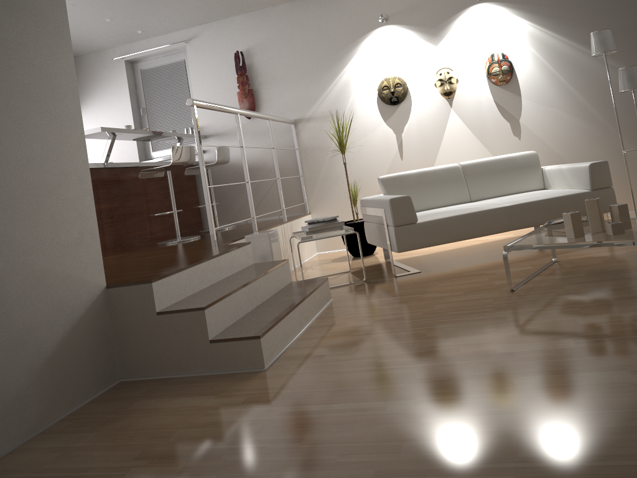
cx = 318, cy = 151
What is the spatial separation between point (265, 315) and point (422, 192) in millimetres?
2171

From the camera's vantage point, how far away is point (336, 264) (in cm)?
502

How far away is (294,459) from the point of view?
5.16 ft

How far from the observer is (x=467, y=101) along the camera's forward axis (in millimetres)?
5558

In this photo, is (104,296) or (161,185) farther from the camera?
(161,185)

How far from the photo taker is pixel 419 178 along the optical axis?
459cm

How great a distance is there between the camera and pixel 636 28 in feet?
16.9

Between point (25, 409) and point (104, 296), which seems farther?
point (104, 296)

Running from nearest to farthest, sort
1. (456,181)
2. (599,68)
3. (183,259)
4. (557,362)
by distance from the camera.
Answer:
1. (557,362)
2. (183,259)
3. (456,181)
4. (599,68)

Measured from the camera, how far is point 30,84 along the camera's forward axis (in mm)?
2376

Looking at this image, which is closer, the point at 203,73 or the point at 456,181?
the point at 456,181

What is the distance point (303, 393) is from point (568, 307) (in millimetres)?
1354

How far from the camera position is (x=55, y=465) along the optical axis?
5.89 feet

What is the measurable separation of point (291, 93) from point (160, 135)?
59.4 inches

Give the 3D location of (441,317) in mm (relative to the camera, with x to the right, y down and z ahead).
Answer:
(620, 837, 2750)

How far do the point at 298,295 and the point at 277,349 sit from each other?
23.4 inches

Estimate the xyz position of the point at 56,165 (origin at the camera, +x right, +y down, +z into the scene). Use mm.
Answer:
(-1174, 63, 2438)

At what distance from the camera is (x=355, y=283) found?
3979mm

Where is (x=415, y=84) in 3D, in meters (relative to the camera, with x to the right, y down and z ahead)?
(1.01, -0.70, 5.70)

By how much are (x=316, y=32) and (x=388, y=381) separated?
4.52m

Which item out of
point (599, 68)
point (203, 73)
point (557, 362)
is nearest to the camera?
point (557, 362)

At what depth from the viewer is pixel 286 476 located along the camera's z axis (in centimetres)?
149

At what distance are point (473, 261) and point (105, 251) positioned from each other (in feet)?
9.83
